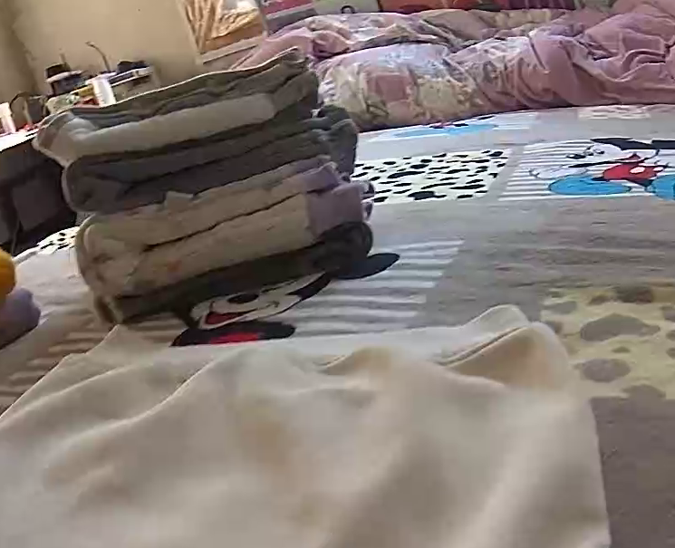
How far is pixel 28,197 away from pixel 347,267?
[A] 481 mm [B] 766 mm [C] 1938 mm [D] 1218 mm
C
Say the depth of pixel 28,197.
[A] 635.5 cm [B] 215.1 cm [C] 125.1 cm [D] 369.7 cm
B
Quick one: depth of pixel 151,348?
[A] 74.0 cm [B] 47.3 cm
B
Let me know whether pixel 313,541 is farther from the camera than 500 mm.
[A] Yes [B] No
B
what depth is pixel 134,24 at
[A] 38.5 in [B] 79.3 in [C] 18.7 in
B
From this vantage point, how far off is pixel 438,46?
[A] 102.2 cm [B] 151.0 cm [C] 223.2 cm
B
